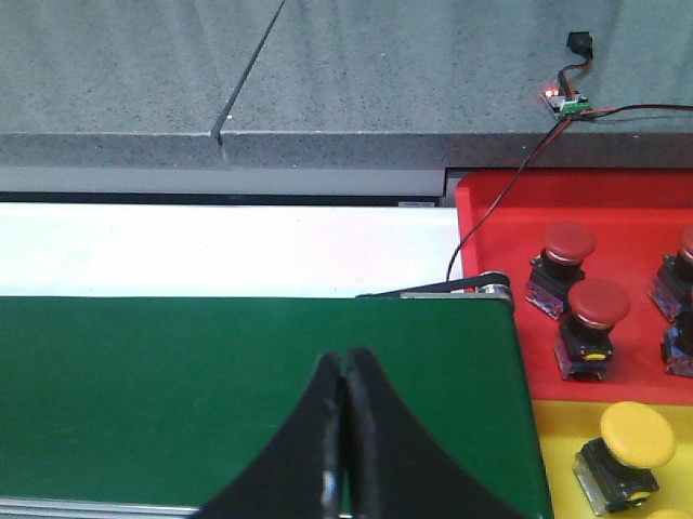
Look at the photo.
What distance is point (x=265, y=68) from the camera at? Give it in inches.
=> 23.8 inches
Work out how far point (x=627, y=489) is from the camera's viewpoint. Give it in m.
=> 0.307 meters
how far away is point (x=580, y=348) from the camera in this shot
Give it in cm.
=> 37.5 centimeters
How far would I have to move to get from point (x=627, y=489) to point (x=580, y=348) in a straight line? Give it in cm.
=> 9.6 centimeters
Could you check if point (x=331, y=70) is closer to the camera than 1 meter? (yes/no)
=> yes
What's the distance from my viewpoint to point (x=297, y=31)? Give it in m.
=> 0.678 meters
